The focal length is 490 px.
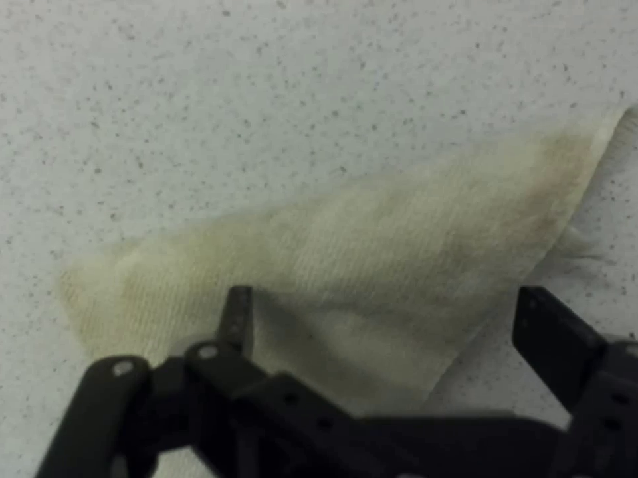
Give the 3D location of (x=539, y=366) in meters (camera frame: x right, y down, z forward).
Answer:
(0.065, 0.038, 0.148)

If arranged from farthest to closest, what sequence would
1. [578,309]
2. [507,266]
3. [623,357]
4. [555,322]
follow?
[578,309] → [507,266] → [555,322] → [623,357]

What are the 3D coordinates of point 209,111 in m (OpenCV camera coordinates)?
(-0.041, -0.048, 0.181)

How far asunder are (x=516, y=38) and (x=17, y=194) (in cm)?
19.7

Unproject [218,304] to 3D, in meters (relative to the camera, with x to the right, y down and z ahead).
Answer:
(-0.037, 0.024, 0.177)

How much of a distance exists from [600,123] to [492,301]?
0.071 metres

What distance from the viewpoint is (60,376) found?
0.212 meters

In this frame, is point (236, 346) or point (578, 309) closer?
point (236, 346)

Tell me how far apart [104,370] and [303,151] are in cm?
10.9

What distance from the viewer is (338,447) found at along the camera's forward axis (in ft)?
0.258

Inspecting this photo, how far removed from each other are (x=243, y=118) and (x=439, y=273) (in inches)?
3.59

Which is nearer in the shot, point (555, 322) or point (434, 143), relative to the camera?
point (555, 322)

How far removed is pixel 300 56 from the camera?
6.92 inches

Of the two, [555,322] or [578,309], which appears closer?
[555,322]

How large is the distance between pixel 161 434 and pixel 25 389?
143 mm

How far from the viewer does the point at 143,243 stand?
0.186 meters

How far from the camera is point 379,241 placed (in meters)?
0.170

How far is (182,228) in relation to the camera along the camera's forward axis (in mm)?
192

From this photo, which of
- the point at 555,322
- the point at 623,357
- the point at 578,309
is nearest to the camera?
the point at 623,357

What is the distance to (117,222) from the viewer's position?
19.3cm

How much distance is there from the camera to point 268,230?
0.580 feet

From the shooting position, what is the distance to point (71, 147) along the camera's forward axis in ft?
0.610
